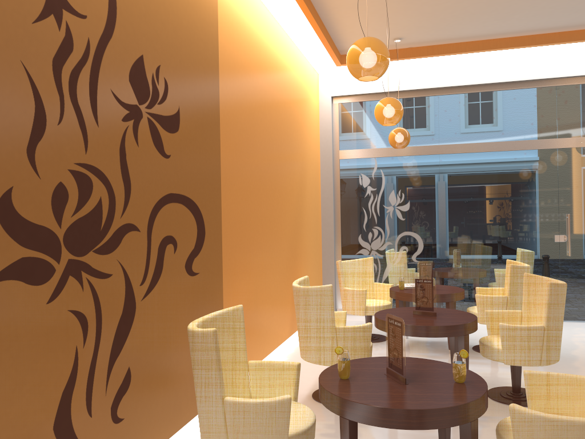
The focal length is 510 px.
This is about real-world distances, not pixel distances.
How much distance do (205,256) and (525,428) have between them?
98.4 inches

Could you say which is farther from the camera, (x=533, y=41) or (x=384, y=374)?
(x=533, y=41)

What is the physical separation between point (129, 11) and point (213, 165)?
4.61ft

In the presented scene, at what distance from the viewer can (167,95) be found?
3415 mm

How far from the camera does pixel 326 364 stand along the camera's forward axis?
4.10 meters

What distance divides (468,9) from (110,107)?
485 cm

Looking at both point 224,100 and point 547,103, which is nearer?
point 224,100

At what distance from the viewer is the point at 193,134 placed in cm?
379

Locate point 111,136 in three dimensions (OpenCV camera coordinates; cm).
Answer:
(-100, -46, 281)

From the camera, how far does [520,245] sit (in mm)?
7443

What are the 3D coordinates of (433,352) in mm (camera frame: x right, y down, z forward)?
(1611, 1513, 5771)

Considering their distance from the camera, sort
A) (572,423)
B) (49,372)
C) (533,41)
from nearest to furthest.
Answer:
(572,423)
(49,372)
(533,41)

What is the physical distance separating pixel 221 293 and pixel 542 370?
10.8ft

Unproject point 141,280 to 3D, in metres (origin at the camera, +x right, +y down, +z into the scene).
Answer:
(-0.91, 0.37, 3.08)

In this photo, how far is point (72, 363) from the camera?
2.47 meters

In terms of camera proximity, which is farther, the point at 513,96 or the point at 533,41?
the point at 513,96

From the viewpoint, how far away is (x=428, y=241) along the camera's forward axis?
7.79m

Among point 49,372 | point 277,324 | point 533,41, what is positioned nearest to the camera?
point 49,372

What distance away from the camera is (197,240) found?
382cm

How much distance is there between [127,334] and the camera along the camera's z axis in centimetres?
292

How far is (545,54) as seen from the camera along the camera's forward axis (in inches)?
286

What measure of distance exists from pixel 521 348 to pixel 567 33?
4.87 metres

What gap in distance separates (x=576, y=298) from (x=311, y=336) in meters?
4.99
